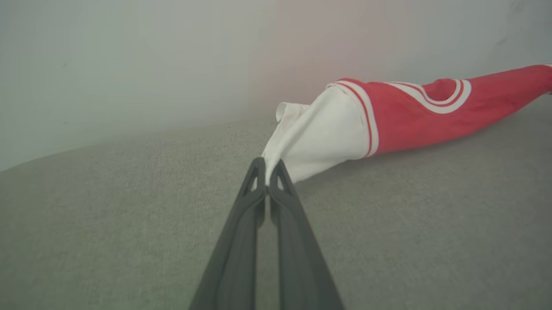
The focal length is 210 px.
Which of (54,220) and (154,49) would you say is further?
(154,49)

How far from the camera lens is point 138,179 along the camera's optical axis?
219 mm

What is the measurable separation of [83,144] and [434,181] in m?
0.62

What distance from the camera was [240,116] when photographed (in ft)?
1.62

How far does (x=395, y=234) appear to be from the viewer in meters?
0.17

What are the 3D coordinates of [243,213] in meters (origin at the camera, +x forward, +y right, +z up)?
(0.071, -0.011, -0.022)

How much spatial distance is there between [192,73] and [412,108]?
1.223ft

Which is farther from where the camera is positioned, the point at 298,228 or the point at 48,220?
the point at 48,220

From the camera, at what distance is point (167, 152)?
0.25 metres

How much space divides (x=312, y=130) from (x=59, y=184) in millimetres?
275

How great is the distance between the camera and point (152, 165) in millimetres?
237

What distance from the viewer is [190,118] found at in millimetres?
466

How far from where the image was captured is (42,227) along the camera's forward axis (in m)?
0.18

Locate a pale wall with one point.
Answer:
(129,65)

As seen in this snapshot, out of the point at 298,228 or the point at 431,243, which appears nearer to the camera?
the point at 298,228

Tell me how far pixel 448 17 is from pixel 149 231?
0.70 meters

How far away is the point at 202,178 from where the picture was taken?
0.22 meters

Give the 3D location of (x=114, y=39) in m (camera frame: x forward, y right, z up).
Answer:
(0.338, -0.266, 0.181)
